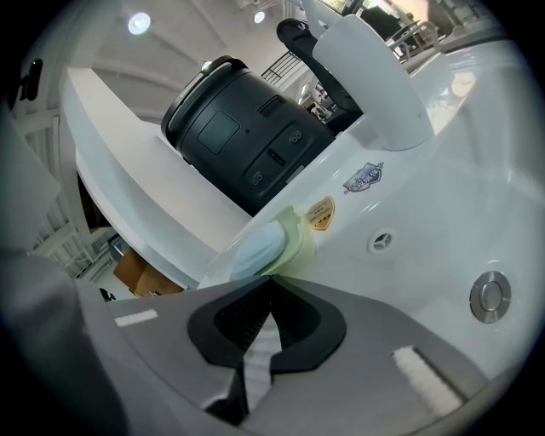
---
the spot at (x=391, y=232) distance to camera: 8 centimeters.
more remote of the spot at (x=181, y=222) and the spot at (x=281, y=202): The spot at (x=181, y=222).
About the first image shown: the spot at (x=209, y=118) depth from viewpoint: 42 centimeters.
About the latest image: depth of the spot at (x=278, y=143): 47 centimeters.
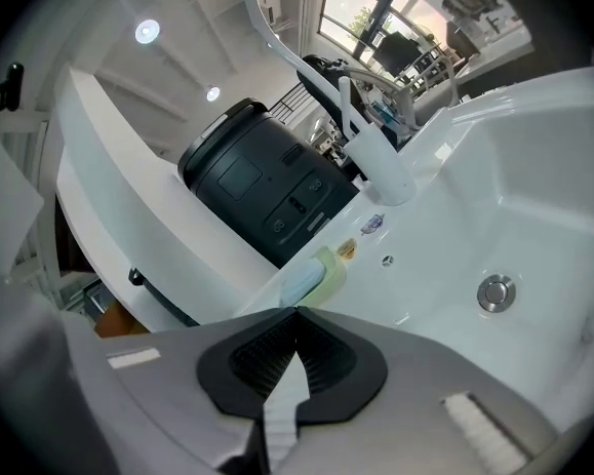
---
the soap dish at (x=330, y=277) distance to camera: 22 centimeters.
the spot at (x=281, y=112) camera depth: 467 centimeters.
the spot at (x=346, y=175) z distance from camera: 71 centimeters.
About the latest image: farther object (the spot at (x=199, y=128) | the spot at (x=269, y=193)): The spot at (x=199, y=128).
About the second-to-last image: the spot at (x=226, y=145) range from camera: 46 centimeters.
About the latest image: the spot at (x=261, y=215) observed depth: 60 centimeters.
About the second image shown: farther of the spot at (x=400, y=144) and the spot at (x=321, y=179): The spot at (x=400, y=144).
